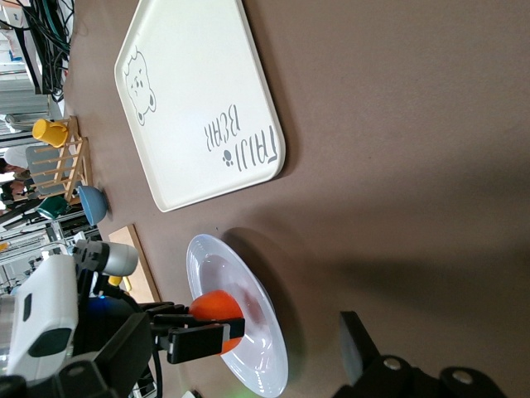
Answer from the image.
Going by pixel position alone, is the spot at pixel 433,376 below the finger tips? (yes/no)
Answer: Yes
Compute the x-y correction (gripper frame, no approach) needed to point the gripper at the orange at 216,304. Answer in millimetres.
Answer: 49 to the left, then 93 down
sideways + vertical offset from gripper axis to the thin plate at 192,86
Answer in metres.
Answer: 0.076 to the left, then 0.169 up
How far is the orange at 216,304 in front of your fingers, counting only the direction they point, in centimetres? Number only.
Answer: 21.8
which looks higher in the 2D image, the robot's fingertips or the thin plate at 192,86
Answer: The thin plate at 192,86
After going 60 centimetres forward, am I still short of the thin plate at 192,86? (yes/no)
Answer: No
